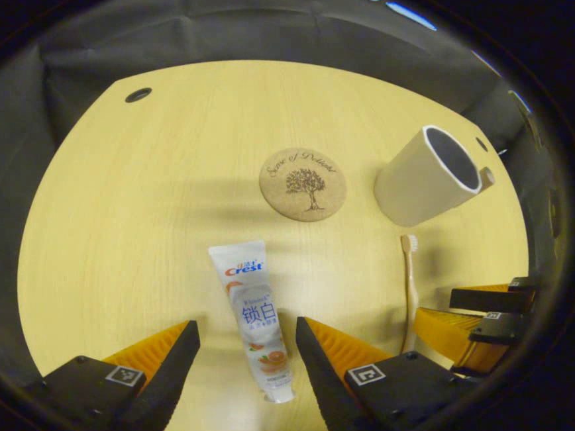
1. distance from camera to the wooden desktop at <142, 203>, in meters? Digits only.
0.178
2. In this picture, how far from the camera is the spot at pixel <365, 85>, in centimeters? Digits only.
31.5
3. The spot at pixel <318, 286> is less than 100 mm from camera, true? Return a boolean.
false
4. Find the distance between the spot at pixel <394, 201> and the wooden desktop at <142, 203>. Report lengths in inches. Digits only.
10.2
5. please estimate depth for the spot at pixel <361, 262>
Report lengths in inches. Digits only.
7.8
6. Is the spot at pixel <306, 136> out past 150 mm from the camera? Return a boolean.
true
